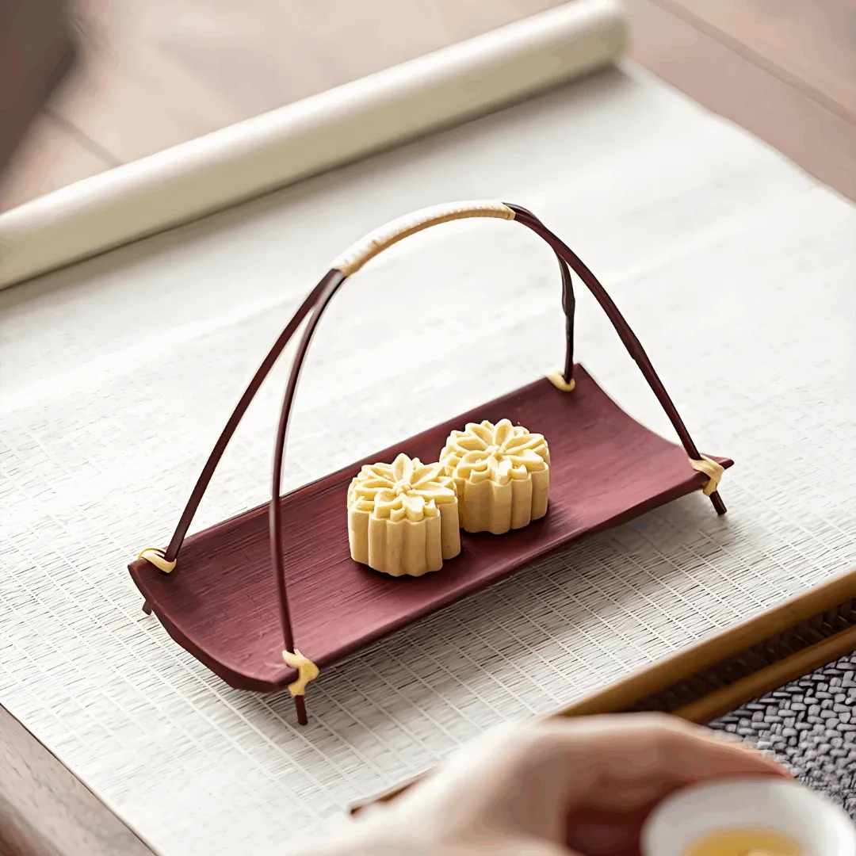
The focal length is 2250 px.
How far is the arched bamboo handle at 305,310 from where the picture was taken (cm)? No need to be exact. 79 cm
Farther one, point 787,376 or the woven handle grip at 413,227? Point 787,376
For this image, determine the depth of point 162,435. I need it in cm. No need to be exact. 94 cm
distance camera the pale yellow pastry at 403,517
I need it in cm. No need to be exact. 82 cm
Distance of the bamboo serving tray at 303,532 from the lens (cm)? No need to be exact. 86 cm
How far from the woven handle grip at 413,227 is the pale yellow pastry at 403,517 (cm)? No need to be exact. 11 cm
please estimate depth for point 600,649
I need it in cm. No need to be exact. 84 cm
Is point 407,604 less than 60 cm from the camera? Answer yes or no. No
